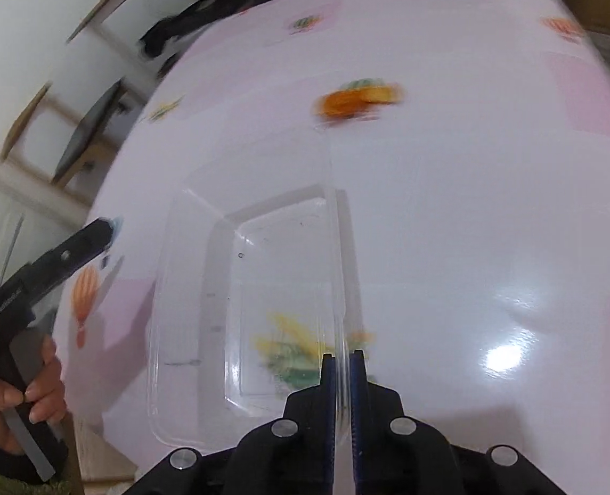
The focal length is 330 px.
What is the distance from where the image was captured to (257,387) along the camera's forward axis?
17.6 centimetres

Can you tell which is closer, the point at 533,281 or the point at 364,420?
the point at 364,420

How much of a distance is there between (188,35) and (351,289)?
1138 mm

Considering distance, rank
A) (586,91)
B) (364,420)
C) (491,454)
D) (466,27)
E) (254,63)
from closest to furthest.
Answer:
(491,454)
(364,420)
(586,91)
(466,27)
(254,63)

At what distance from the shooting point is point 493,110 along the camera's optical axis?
0.591ft

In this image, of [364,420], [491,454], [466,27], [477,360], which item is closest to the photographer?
[491,454]

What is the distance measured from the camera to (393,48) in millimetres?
255

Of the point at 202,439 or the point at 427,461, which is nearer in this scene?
the point at 427,461

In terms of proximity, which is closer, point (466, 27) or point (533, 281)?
point (533, 281)

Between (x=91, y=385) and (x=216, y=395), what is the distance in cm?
17.8

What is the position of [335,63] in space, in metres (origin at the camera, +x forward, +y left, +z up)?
(0.279, -0.025, 0.179)

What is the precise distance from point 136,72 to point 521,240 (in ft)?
4.412

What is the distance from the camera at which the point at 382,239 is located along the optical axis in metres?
0.178

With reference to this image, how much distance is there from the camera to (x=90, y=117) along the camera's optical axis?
3.572 ft

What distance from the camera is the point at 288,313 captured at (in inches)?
7.31

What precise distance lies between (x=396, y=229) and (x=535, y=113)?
12.9 cm

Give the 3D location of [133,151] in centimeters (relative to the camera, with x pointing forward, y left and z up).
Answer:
(41.4, 24.9, 14.3)

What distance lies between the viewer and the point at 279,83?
30.5 cm

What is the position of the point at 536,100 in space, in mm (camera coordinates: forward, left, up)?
(167, -154, 108)

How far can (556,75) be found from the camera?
0.550ft

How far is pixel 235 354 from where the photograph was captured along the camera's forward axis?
0.632 feet

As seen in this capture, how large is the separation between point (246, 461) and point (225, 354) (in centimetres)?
14.0

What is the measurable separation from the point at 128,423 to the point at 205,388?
0.323ft
